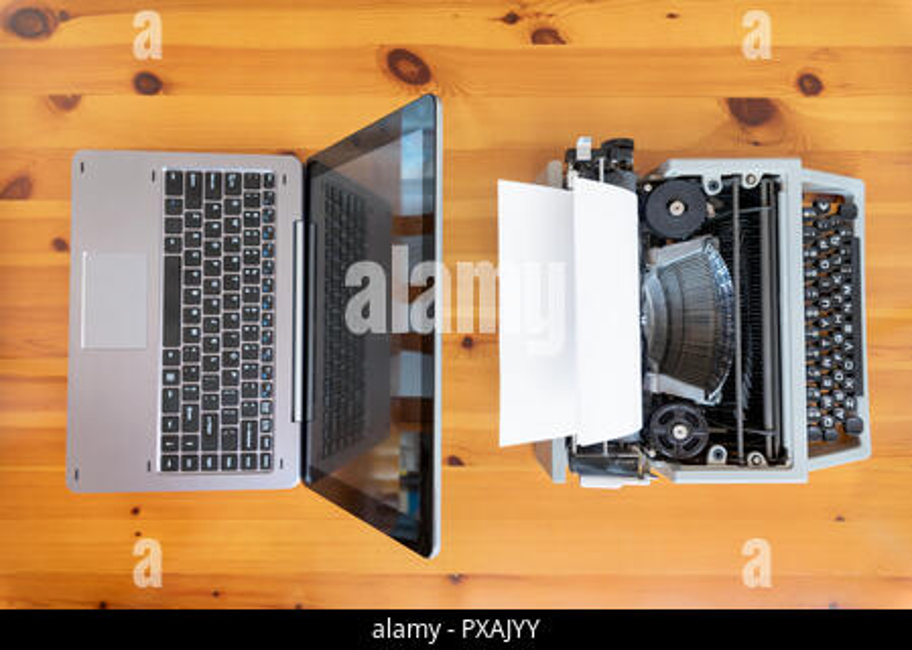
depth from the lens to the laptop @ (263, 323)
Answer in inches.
26.1 inches
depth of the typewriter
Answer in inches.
24.8 inches
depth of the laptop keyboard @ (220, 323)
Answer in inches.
26.0 inches
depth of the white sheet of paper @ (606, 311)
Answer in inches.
22.3 inches
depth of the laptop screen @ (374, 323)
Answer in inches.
22.1 inches
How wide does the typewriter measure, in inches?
11.5 inches
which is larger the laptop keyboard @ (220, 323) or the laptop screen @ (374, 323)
The laptop screen
